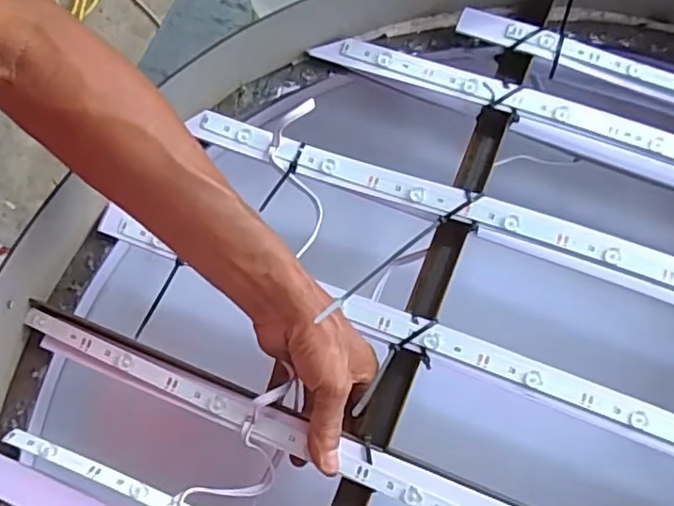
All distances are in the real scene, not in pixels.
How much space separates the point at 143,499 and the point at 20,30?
319mm

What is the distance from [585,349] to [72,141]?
46.3cm

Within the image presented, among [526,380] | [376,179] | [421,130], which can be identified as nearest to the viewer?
[526,380]

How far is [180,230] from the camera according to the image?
402mm

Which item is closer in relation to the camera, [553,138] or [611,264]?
[611,264]

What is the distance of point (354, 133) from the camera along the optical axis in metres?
0.660

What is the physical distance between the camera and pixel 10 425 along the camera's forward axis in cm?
47.8

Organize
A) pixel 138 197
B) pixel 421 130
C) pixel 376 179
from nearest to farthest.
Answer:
pixel 138 197 → pixel 376 179 → pixel 421 130

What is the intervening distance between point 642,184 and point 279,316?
1.129 feet

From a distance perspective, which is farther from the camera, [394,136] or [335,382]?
[394,136]

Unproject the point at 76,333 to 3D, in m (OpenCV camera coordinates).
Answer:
(-0.199, 0.061, 0.472)

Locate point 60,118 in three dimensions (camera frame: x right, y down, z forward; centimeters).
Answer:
(-16.2, -7.9, 36.0)

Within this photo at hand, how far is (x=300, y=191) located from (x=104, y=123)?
191 millimetres

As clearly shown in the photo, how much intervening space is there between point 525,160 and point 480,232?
12.1 cm

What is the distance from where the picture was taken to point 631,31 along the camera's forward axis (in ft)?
1.844

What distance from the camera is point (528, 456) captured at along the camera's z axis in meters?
0.554

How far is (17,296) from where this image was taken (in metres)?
0.460

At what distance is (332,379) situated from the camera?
41.9 cm

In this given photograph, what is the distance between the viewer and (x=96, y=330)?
18.80 inches

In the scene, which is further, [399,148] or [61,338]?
[399,148]

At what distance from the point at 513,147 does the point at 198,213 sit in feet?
0.978

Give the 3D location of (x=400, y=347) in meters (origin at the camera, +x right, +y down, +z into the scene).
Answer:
(0.048, 0.071, 0.465)

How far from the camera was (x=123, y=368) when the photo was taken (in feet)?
1.527
